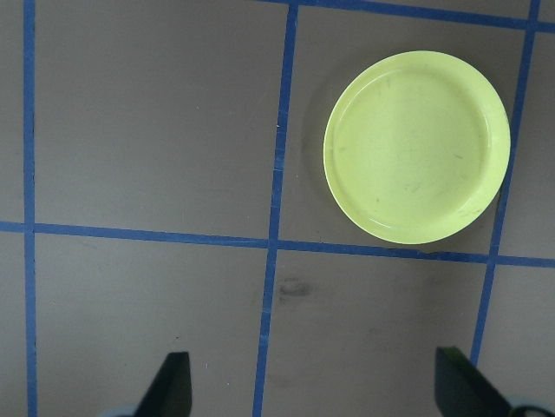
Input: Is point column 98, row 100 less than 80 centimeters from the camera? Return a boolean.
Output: True
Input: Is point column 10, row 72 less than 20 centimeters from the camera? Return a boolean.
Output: False
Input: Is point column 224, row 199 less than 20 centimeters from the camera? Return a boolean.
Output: False
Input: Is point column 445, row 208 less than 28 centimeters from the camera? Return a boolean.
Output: False
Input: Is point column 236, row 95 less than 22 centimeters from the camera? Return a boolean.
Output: False
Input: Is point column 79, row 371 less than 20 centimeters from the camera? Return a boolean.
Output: False
